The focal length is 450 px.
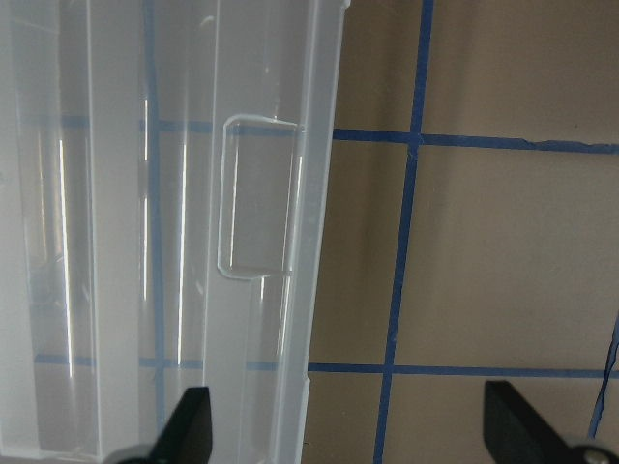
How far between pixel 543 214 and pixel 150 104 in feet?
1.247

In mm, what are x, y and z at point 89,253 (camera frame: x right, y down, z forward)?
(-215, 24, 426)

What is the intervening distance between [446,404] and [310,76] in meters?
0.367

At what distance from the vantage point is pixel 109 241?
0.423m

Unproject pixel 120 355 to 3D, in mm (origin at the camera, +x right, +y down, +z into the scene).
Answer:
(-198, 129, 454)

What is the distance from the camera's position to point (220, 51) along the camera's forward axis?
0.386 m

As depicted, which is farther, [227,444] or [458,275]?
[227,444]

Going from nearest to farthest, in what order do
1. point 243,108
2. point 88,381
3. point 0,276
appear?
point 243,108 < point 0,276 < point 88,381

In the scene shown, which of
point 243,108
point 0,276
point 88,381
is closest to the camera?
point 243,108

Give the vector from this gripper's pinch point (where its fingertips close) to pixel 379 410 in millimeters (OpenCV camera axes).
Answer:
(59, 136, 323)

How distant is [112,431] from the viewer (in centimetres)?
47.6

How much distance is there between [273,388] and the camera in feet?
1.546

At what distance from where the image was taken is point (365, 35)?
0.387 metres

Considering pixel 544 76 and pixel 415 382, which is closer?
pixel 544 76

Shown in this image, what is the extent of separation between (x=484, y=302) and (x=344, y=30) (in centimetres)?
29.4

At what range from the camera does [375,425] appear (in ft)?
1.599

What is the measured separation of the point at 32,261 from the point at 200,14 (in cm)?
27.8

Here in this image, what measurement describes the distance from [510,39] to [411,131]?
115 millimetres

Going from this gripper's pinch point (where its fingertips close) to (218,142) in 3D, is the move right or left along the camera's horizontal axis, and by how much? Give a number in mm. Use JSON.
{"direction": "left", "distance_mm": 99}

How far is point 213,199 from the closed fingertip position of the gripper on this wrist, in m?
0.293

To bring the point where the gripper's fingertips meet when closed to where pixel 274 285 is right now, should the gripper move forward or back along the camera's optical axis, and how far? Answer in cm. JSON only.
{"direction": "forward", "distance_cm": 28.3}

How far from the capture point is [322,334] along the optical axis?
458mm

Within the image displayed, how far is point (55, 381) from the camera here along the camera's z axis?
45.7 cm

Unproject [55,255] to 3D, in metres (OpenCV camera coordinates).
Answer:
(-0.247, 0.025, 0.424)

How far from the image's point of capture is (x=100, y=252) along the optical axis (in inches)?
16.77

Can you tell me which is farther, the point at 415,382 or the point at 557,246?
the point at 415,382

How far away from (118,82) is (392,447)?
18.20 inches
